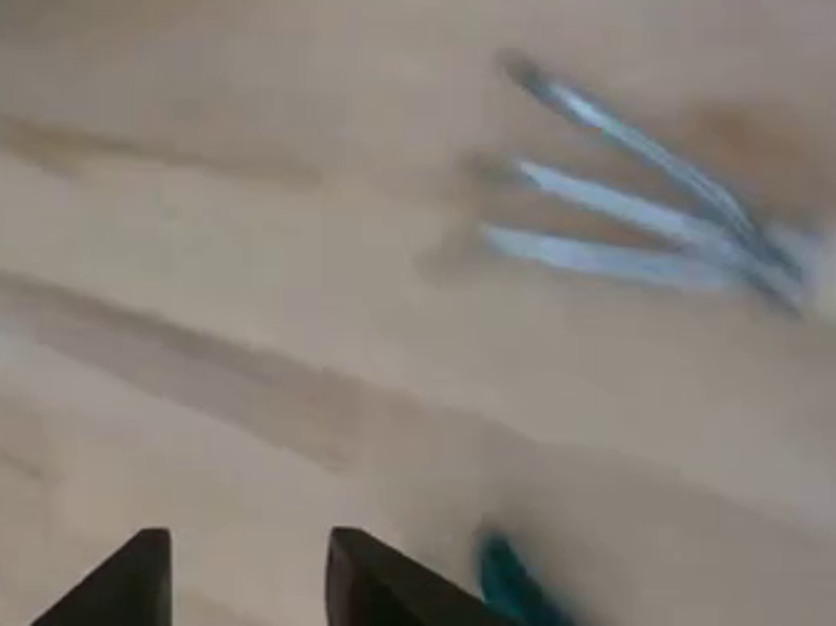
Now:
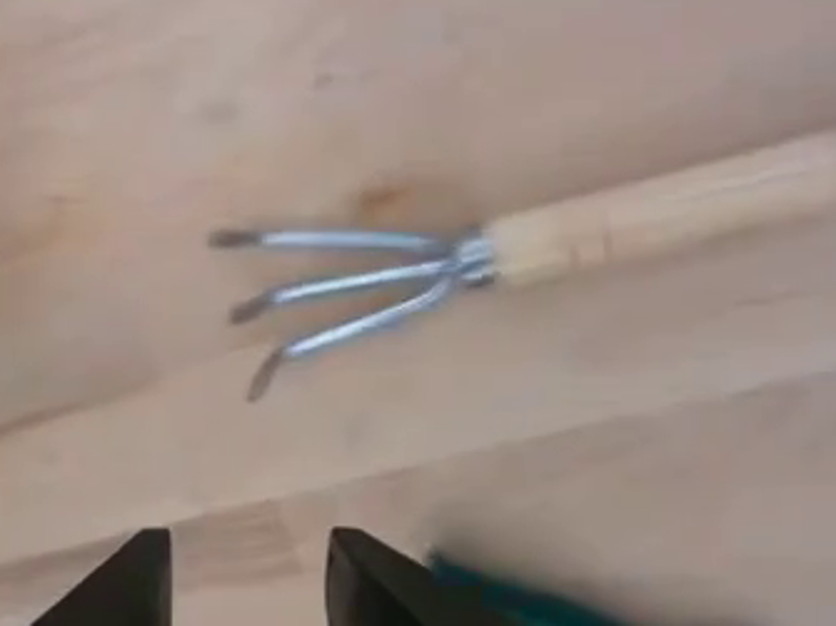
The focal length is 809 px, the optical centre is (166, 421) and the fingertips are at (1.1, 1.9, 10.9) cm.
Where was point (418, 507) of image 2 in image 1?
[495, 470]
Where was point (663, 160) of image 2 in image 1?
out of view
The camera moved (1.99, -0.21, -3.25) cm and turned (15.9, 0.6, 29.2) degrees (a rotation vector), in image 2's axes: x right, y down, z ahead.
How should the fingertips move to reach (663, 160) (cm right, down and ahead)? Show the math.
In image 1: out of view, so can't triangulate
Estimated depth ≈ 17.9 cm
Right of the camera ≈ 11.1 cm
Down from the camera ≈ -5.9 cm
From the fingertips = (right, down, depth) − fingertips = (11.1, -5.9, 17.9) − (1.1, 1.9, 10.9) = (10.0, -7.8, 7.0) cm
Between the fingers? no
